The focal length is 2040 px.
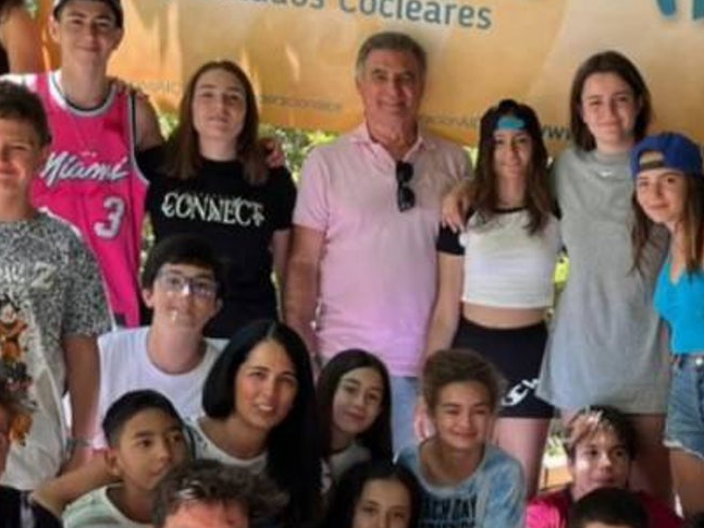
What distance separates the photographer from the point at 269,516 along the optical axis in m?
5.60

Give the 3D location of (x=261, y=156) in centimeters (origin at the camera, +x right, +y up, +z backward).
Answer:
(-29, 34, -652)

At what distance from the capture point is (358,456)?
592cm

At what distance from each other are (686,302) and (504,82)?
128 centimetres

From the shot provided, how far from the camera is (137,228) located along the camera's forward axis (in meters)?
6.55

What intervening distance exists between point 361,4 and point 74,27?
44.6 inches

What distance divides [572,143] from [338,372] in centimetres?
125

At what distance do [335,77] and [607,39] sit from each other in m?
0.95

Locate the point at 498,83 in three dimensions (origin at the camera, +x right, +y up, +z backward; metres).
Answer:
(0.51, 0.62, -7.05)

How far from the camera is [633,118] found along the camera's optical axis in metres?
6.45

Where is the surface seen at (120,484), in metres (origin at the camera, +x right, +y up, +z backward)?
(-0.63, -0.61, -5.57)

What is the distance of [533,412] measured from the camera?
6446 millimetres

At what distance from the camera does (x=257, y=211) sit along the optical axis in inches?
255

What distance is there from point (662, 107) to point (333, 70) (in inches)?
44.9

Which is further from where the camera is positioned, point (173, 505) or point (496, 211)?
point (496, 211)

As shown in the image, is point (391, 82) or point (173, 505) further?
point (391, 82)

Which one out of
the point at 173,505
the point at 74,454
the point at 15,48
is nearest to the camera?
the point at 173,505

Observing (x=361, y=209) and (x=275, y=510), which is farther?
(x=361, y=209)

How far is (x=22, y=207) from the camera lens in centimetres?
551

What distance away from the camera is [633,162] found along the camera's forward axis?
6218 mm

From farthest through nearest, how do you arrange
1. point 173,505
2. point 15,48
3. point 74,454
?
1. point 15,48
2. point 74,454
3. point 173,505

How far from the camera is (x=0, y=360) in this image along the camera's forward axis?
542 centimetres

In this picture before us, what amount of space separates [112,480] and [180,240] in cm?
77
